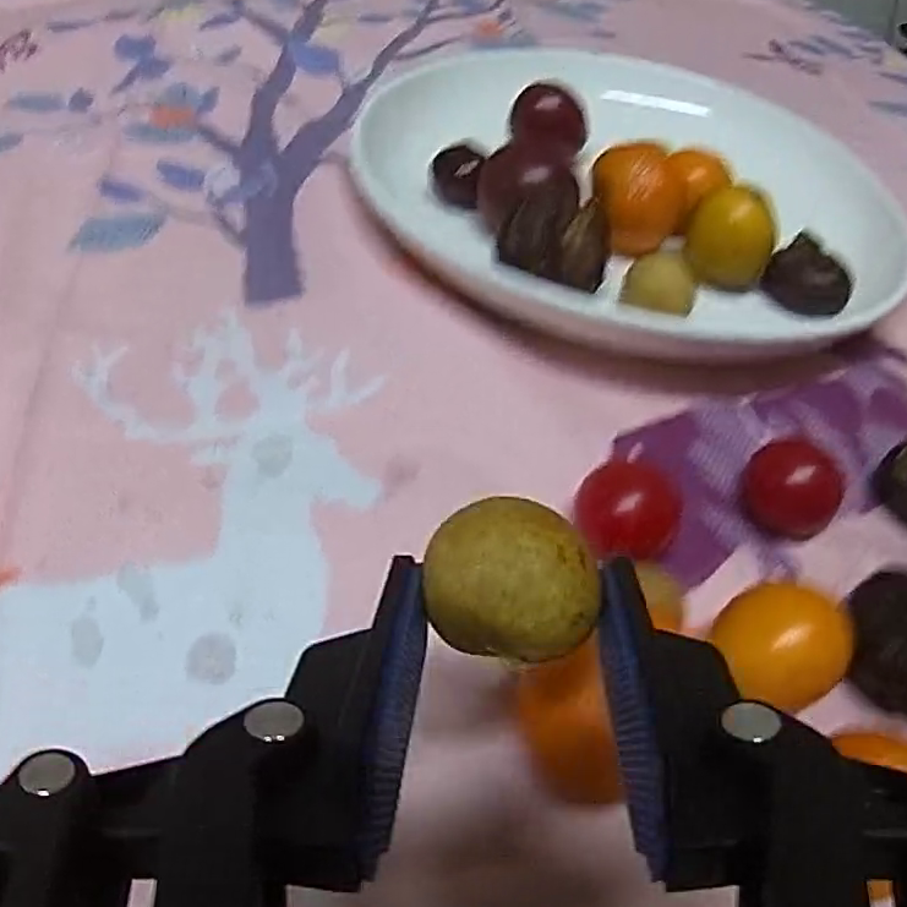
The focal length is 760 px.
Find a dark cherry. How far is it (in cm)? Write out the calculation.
Location: (550, 118)
Edges: (514, 103), (587, 130)
Span in the image = sqrt((587 - 514)^2 + (130 - 103)^2) = 78 px
Physical span ≈ 3.6 cm
Depth = focal length * physical span / span in the image = 760 * 3.6 / 78 = 35.1 cm
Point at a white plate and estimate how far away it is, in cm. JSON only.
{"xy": [433, 107], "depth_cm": 35.5}
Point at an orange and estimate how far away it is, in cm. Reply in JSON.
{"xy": [780, 637], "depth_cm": 16.6}
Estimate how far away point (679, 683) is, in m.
0.09
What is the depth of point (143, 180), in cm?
31.7
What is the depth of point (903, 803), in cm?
6.8
